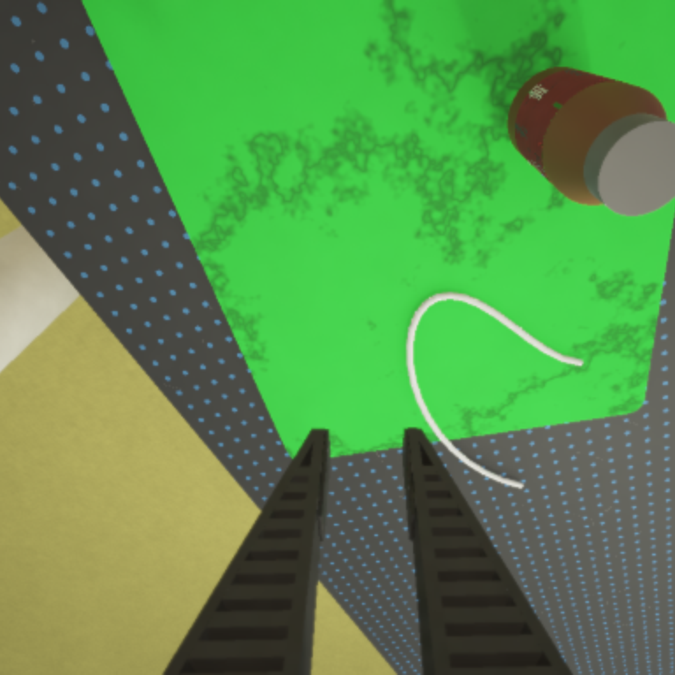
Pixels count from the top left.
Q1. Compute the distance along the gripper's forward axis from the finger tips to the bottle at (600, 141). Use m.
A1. 0.055 m along the approach axis.

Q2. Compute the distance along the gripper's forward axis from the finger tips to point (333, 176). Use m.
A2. 0.143 m along the approach axis.

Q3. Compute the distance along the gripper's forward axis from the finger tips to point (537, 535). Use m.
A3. 0.136 m along the approach axis.

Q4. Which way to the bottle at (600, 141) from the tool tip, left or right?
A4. It's right for the bottle at (600, 141).

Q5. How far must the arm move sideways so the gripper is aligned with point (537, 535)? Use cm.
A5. It comes to 15.5 cm right.

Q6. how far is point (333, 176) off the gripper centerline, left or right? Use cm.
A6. From here, 1.7 cm left.

